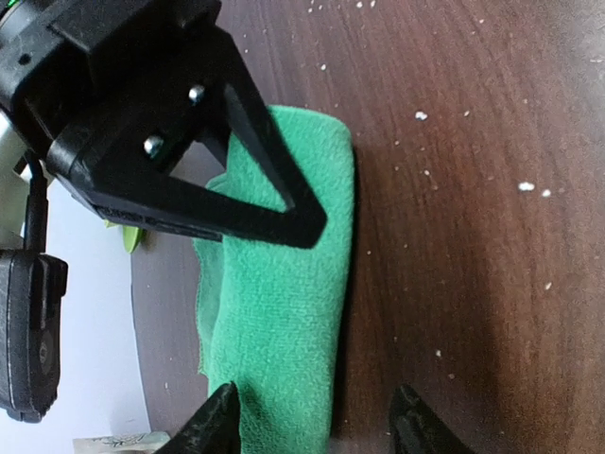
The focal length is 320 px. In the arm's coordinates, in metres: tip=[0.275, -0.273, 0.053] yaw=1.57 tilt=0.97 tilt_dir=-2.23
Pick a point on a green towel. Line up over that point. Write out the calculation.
Green towel: pixel (271, 298)
Where the gripper would land: (389, 373)
Error right in the image ~ -0.021 m
Error up in the image ~ 0.032 m
Image right, in the arm's axes = (cos(yaw), sin(yaw)) = (cos(1.57), sin(1.57)) = (0.001, 1.000)
Image up, in the arm's axes = (-sin(yaw), cos(yaw)) = (-1.000, 0.001)
Move = error right * image right + error up * image up = -0.021 * (0.001, 1.000) + 0.032 * (-1.000, 0.001) = (-0.032, -0.021) m
Target = tip + move = (0.275, -0.273) + (-0.032, -0.021) = (0.243, -0.294) m
Distance to move = sqrt((-0.032)**2 + (-0.021)**2) = 0.038 m
Already lined up (within 0.02 m)? 0.038 >= 0.02, so no
